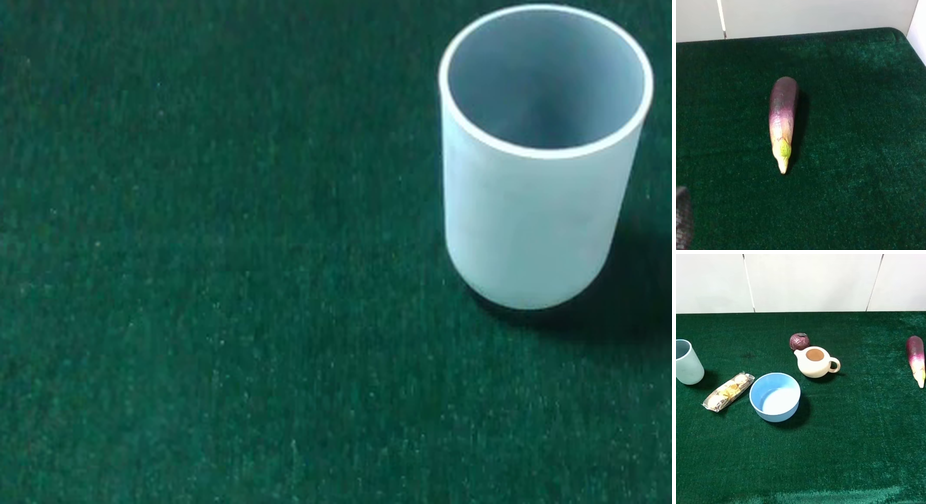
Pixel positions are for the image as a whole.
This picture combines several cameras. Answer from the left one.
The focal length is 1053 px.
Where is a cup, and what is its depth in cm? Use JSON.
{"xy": [542, 152], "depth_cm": 34.1}
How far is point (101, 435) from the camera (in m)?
0.401
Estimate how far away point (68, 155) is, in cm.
47.8
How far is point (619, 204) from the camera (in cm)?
39.1
